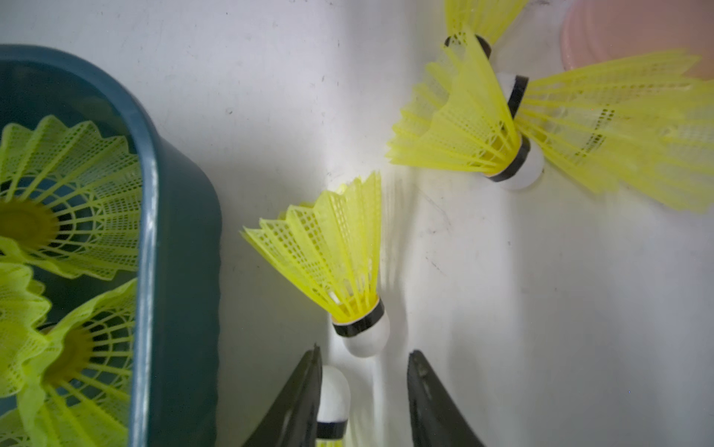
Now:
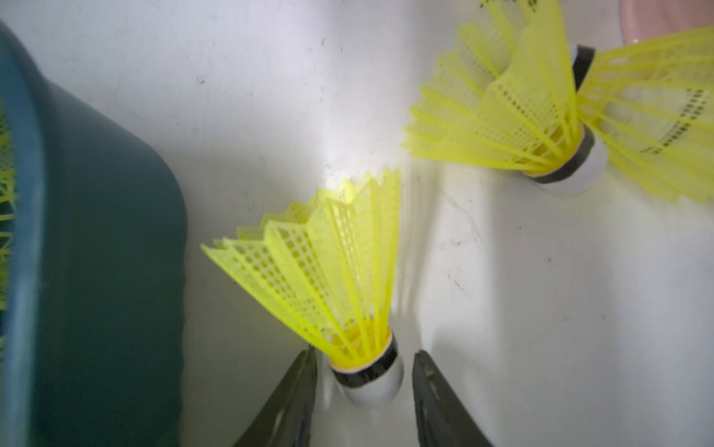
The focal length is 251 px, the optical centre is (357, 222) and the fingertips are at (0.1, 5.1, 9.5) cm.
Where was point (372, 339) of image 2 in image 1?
[363, 298]
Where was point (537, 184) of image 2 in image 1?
[493, 182]
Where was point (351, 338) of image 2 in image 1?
[347, 297]
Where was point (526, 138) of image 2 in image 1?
[472, 147]
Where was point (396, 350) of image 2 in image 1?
[383, 310]
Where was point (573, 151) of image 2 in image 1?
[514, 156]
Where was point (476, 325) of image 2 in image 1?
[451, 298]
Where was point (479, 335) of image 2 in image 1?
[454, 307]
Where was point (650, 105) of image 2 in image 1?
[568, 120]
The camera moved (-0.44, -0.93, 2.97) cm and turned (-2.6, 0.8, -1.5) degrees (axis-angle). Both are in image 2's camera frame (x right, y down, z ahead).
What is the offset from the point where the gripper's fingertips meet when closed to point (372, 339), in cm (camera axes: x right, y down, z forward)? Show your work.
Match in image 1: (363, 298)
Lens distortion: small
With the camera's turn undone = (363, 298) rotated by (2.6, -0.8, 1.5) degrees = (358, 286)
Disparity in y = 286 − 339 = -53 px
Pixels from centre = 286 − 222 = 64 px
Depth = (focal length × move down − pixels from centre × move ahead) / disparity = (251 × (-0.93) − 64 × 2.97) / (-53) = (-233.43 − 190.08) / (-53) = -423.51 / (-53) = 8.0 cm
Right of the camera ≈ 0.5 cm
Down from the camera ≈ 3.5 cm
From the fingertips = (right, down, depth) − fingertips = (0.5, 3.5, 8.0) − (0.1, 5.1, 9.5) = (0.4, -1.6, -1.5) cm
Between the fingers? no
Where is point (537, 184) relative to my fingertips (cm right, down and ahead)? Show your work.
Match in image 1: (493, 182)
Lens distortion: small
With the camera's turn undone = (493, 182) rotated by (2.6, -0.8, 1.5) degrees = (491, 174)
Disparity in x = 491 − 537 = -46 px
Pixels from centre = 491 − 357 = 134 px
Depth = (focal length × move right − pixels from centre × move ahead) / disparity = (251 × (-0.44) − 134 × 2.97) / (-46) = (-110.44 − 397.98) / (-46) = -508.42 / (-46) = 11.1 cm
Right of the camera = (x − centre x) × depth / focal length = (537 − 357) × 11.1 / 251 = 8.0 cm
Down from the camera = (y − centre y) × depth / focal length = (184 − 222) × 11.1 / 251 = -1.7 cm
From the fingertips = (right, down, depth) − fingertips = (8.0, -1.7, 11.1) − (0.1, 5.1, 9.5) = (7.9, -6.8, 1.6) cm
Between the fingers? no
